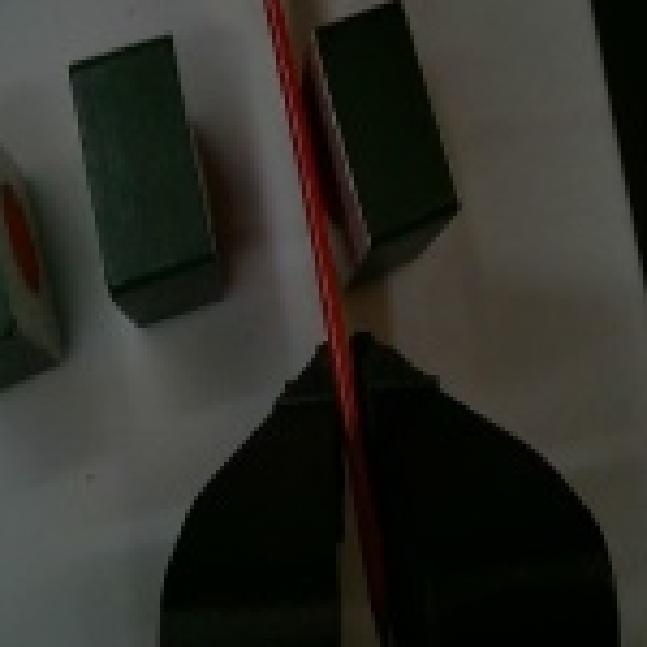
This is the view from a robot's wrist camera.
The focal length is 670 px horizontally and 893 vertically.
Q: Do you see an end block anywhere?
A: Yes.
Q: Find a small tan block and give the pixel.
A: Not visible.
